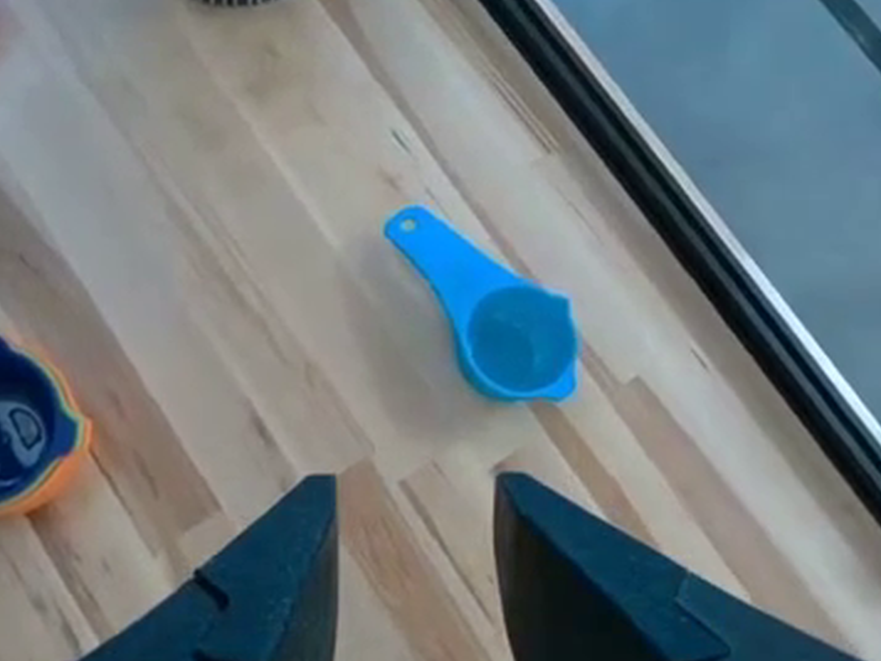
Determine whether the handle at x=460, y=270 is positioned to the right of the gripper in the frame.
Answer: yes
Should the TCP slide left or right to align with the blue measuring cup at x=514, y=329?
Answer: right
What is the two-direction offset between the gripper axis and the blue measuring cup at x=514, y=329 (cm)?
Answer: right by 8 centimeters, then down by 8 centimeters
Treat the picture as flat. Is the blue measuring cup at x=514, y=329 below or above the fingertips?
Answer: above
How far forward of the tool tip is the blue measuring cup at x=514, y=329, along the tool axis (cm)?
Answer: 34 centimeters
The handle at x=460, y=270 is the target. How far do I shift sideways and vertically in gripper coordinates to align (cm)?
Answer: right by 5 centimeters, then down by 5 centimeters
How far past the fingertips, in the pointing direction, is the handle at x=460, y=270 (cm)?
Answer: 35 centimeters
